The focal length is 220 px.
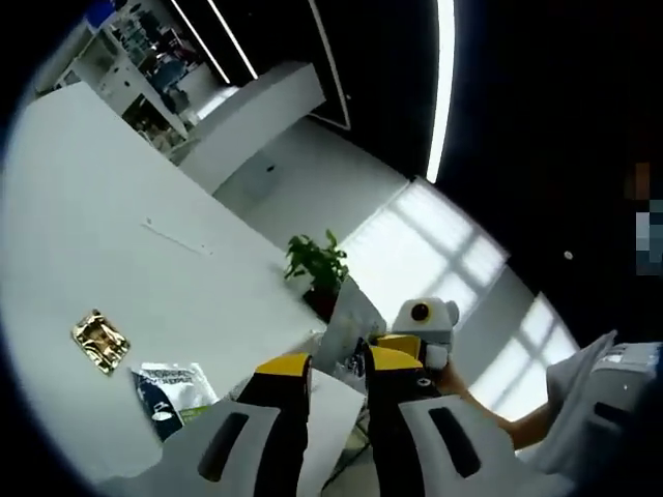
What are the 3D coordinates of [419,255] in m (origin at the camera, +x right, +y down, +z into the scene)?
(1.017, 0.081, 2.558)

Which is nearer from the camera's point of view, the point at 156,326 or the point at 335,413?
the point at 156,326

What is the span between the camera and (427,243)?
258.4 centimetres

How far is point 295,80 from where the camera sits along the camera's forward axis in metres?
2.252

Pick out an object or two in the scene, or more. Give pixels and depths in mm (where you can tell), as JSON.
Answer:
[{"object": "dark printed sachet", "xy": [171, 387], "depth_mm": 160}, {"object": "white flat sheet", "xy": [329, 430], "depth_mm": 341}, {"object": "silvery foil sachet", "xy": [348, 323], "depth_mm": 127}, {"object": "gold foil packet", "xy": [101, 340]}, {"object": "white table", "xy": [83, 228]}]

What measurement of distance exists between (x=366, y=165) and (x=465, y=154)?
146.6 centimetres

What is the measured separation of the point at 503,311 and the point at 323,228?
2.638 m

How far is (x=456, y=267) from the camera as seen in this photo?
2.416 meters

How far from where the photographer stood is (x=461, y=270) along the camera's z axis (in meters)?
2.390

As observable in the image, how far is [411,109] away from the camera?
7.610 feet

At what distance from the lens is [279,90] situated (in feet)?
7.324

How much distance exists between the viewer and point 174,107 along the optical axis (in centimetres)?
169.2

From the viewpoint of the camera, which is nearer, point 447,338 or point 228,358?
point 447,338

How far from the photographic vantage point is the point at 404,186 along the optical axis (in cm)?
288.5

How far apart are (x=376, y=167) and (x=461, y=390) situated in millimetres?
3185

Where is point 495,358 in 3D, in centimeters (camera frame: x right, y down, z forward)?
(198.2, 136.8, 192.6)

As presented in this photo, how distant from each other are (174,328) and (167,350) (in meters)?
0.049

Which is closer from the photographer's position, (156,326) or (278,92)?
(156,326)
